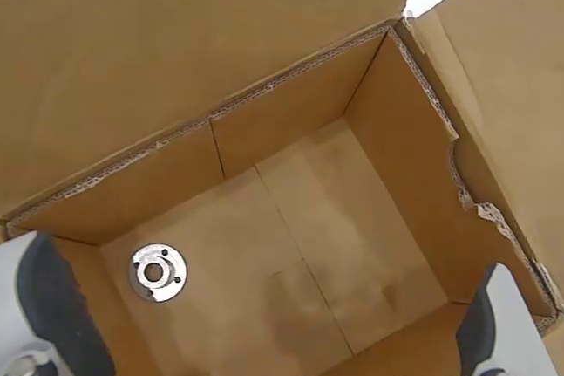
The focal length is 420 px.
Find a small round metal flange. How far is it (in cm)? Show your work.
Position in the image: (159, 270)
Opposite edges: (158, 243), (158, 302)
Size in the image = 302 - 243 = 59 px
Physical size ~ 5.8 cm
Distance = focal length * physical size / size in the image = 420 * 5.8 / 59 = 41.3 cm
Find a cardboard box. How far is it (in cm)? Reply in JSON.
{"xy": [213, 80], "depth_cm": 25.5}
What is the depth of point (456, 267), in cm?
38.4
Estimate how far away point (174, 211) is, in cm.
42.2
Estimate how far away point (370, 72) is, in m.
0.345
